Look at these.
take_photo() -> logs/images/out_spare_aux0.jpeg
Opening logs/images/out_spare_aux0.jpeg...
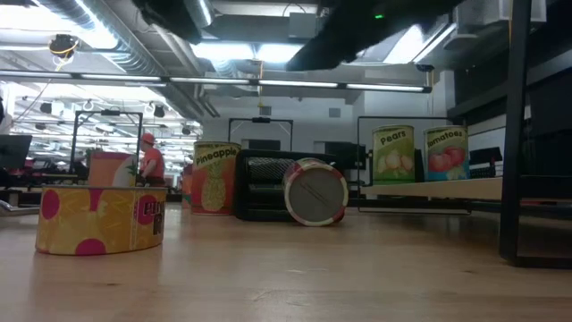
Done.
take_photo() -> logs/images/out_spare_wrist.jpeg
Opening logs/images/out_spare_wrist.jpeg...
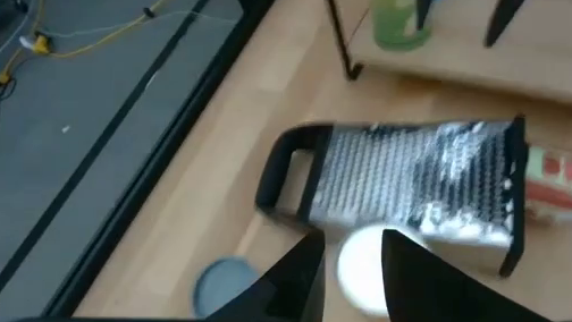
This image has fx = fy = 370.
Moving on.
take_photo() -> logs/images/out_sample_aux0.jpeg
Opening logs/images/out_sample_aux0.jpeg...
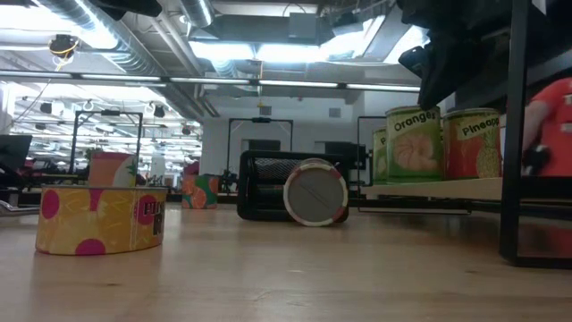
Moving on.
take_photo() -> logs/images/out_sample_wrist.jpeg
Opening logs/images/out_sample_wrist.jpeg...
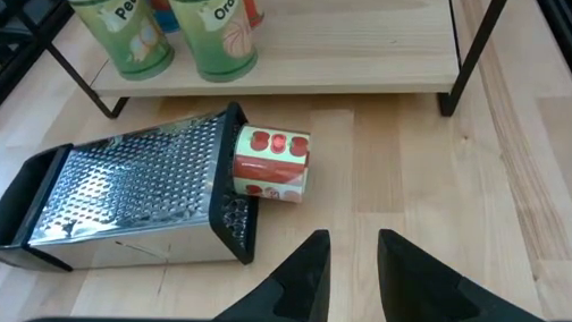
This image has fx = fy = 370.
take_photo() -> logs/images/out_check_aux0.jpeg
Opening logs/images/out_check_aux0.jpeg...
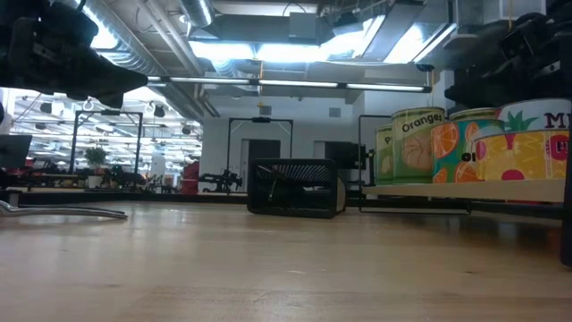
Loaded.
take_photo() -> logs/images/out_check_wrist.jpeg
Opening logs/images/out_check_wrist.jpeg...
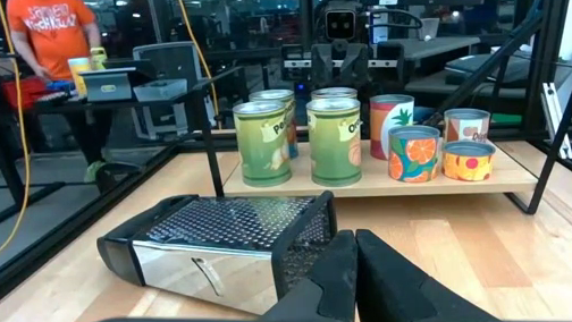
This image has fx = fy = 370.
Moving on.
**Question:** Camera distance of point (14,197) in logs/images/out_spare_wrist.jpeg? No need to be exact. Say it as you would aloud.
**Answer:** one hundred eighty-three centimetres

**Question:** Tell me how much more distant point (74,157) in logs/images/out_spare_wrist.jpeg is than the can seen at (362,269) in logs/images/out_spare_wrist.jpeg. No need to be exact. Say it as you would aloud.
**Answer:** one hundred sixty-one centimetres

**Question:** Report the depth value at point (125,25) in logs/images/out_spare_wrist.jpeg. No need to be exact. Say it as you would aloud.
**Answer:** two hundred thirty-six centimetres

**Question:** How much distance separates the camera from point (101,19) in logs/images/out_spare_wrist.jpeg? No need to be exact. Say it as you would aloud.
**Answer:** two hundred forty-seven centimetres

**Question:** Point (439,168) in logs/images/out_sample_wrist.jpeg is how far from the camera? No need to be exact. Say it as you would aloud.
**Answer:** thirty-four centimetres

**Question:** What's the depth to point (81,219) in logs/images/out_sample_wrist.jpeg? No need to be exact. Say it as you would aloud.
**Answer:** thirty centimetres

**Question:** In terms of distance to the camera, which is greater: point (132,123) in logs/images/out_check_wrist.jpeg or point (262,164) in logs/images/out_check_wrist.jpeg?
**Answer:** point (132,123) in logs/images/out_check_wrist.jpeg

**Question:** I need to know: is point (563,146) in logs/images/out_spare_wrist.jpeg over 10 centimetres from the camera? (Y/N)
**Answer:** Y

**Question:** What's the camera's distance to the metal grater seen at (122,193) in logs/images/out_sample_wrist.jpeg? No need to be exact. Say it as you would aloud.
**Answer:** thirty-one centimetres

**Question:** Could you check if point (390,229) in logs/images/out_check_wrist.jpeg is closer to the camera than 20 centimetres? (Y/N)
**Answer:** N

